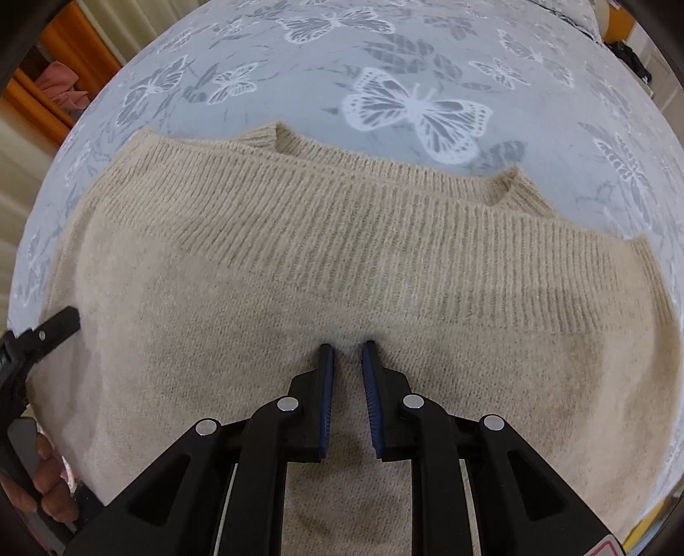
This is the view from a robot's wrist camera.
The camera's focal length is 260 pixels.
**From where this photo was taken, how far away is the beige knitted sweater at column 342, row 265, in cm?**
13 cm.

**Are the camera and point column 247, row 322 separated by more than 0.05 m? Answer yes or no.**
Yes.

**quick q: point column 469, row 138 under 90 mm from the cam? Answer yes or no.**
No.

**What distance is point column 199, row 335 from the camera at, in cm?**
12 cm.

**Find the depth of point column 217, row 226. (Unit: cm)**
14 cm.

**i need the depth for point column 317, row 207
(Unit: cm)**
14 cm.

